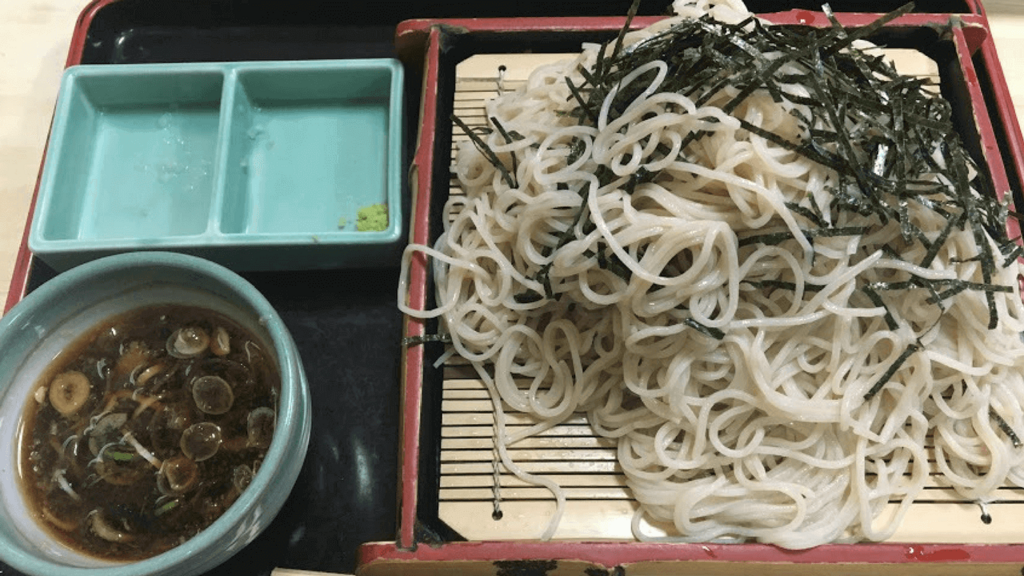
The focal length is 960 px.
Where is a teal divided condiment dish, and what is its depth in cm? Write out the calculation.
Location: (225, 164)
Edges: (44, 170), (400, 158)
Span in pixels = sqrt((400 - 44)^2 + (170 - 158)^2) = 356 px
Physical span: about 13.3 cm
Distance from the camera = focal length * physical span / span in pixels = 960 * 13.3 / 356 = 35.9 cm
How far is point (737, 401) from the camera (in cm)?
29.2
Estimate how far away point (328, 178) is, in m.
0.358
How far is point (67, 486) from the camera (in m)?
0.270
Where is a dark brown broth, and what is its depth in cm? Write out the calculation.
Location: (148, 430)
Edges: (52, 533), (239, 326)
Span in pixels = sqrt((239 - 52)^2 + (533 - 326)^2) = 279 px
Physical span: about 8.0 cm
Distance from the camera = focal length * physical span / span in pixels = 960 * 8.0 / 279 = 27.5 cm
